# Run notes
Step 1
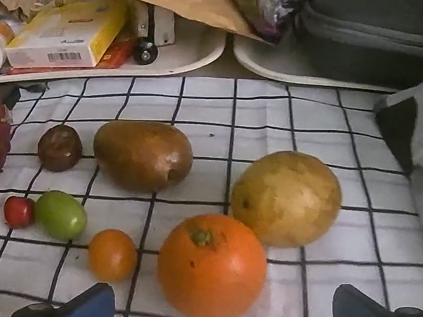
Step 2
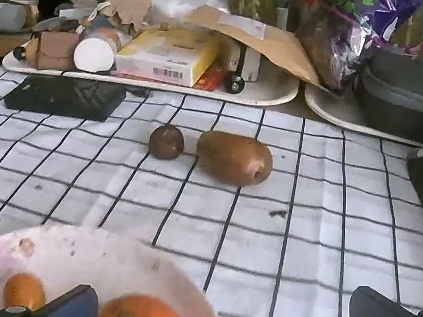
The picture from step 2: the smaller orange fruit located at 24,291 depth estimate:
0.201 meters.
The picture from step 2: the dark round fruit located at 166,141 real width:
0.033 meters.
